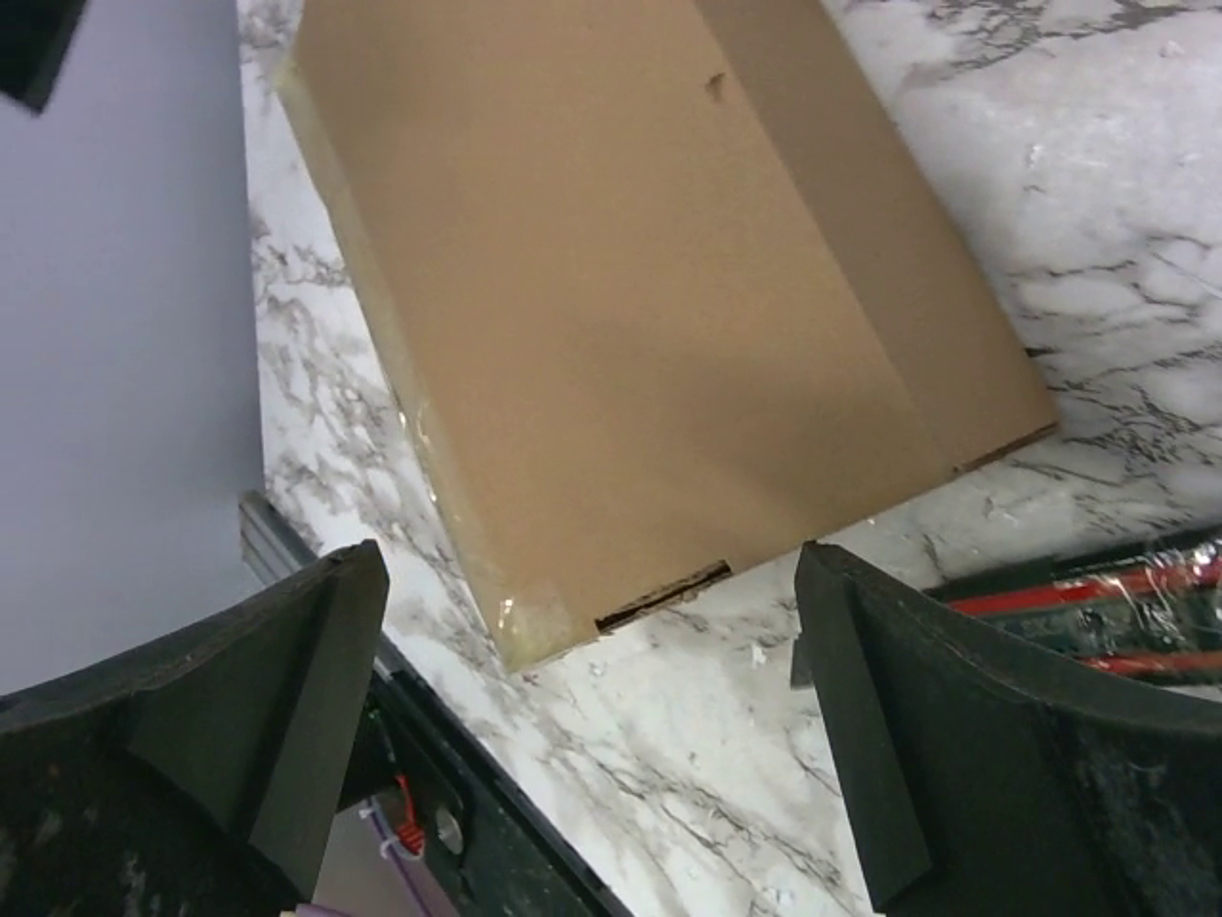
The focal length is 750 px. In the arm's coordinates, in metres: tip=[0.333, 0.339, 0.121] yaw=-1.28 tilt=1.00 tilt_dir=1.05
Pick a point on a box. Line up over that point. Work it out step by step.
Box: pixel (690, 325)
Where the gripper would land: (723, 519)
Gap right in the image ≈ -0.010 m
Gap up in the image ≈ 0.045 m
Image right, in the arm's axes = (cos(yaw), sin(yaw)) = (cos(-1.28), sin(-1.28)) = (0.287, -0.958)
Image up, in the arm's axes = (-sin(yaw), cos(yaw)) = (0.958, 0.287)
Move = gap right * image right + gap up * image up = -0.010 * (0.287, -0.958) + 0.045 * (0.958, 0.287) = (0.040, 0.022) m
Goal = tip + move = (0.333, 0.339) + (0.040, 0.022) = (0.373, 0.361) m
Distance to move = sqrt(0.040^2 + 0.022^2) = 0.046 m
Already lined up (within 0.02 m)? 0.046 >= 0.02, so no
